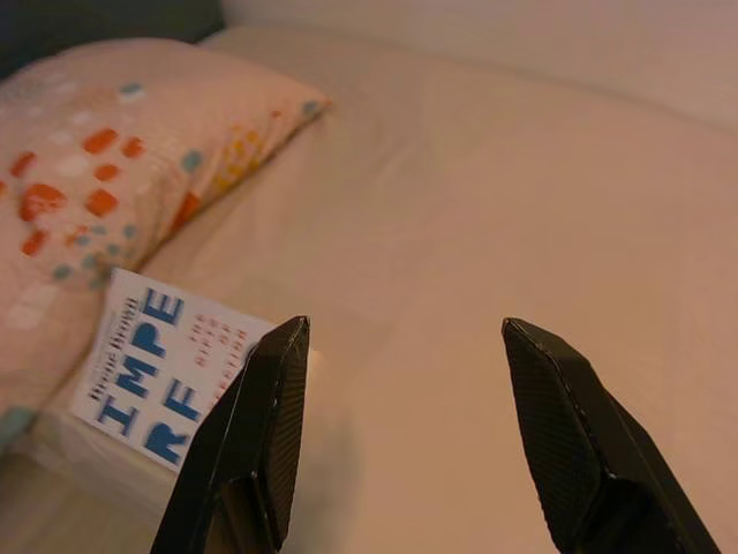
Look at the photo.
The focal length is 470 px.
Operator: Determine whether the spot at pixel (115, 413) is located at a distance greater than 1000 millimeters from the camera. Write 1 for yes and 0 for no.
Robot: 0
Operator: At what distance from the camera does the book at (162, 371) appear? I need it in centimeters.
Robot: 43.1 centimeters
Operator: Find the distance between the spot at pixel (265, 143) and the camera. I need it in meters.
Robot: 0.668 meters
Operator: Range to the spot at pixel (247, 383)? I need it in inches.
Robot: 3.3 inches
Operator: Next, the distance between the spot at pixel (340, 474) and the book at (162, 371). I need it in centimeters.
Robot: 18.6 centimeters
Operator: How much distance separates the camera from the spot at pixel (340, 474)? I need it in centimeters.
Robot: 38.8 centimeters
